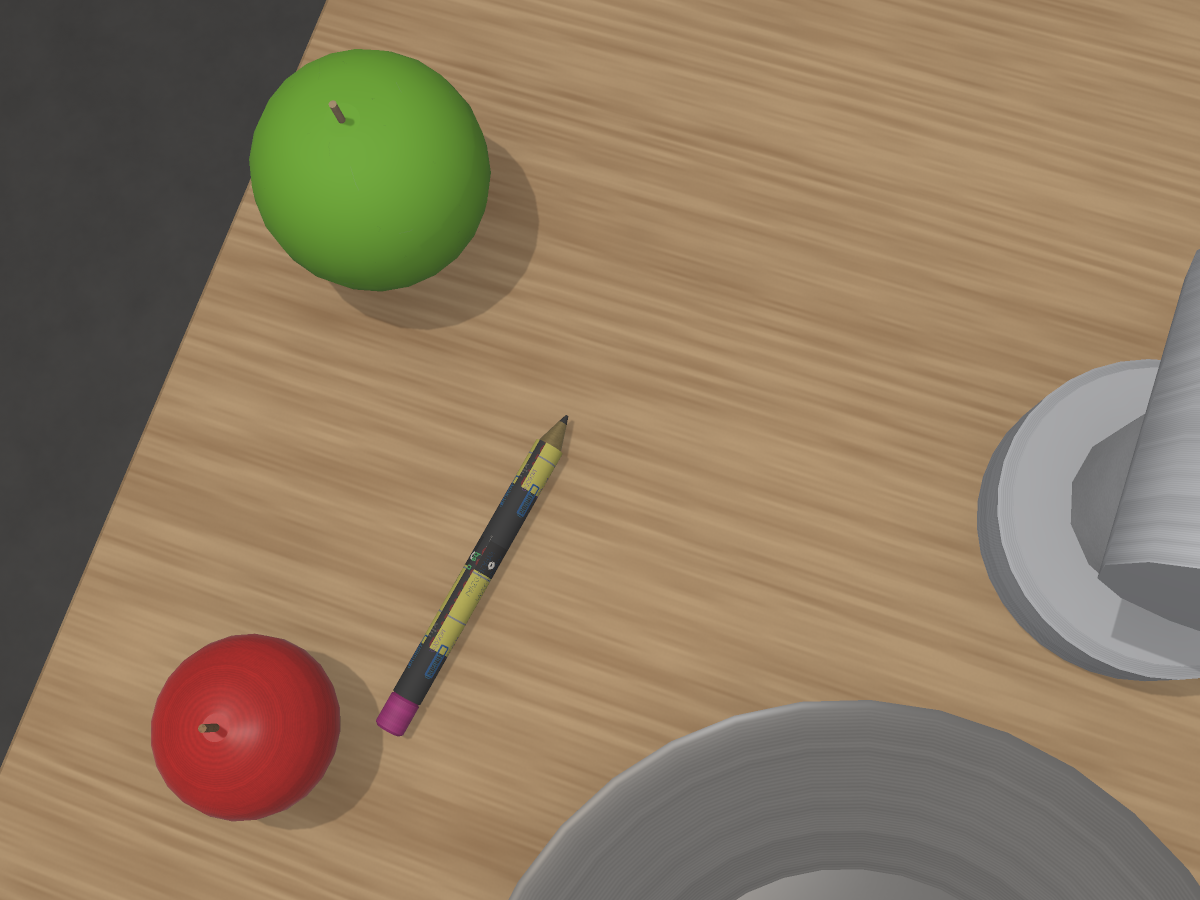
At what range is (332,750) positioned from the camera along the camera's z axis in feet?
1.248

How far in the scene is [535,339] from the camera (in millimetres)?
434

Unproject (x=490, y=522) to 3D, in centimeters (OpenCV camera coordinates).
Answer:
(-3.9, 2.6, 41.2)

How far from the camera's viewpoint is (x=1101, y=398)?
1.247 ft

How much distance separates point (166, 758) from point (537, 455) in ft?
0.509

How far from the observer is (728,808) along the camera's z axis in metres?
0.383

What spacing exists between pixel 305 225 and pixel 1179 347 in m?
0.262

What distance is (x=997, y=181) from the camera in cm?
43.5

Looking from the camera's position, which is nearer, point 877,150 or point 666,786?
point 666,786

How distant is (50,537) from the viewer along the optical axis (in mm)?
1380

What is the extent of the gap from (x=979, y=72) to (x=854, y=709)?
0.804 feet

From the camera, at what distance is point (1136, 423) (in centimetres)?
33.8

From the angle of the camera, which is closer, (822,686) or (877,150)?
(822,686)

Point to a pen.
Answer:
(472, 582)

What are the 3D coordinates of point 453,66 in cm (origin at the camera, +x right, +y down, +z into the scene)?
(-5.8, -15.1, 46.0)

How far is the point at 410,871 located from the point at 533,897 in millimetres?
47

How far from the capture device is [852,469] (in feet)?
1.365

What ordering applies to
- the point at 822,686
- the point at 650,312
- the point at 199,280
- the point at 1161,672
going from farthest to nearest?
the point at 199,280 > the point at 650,312 > the point at 822,686 > the point at 1161,672
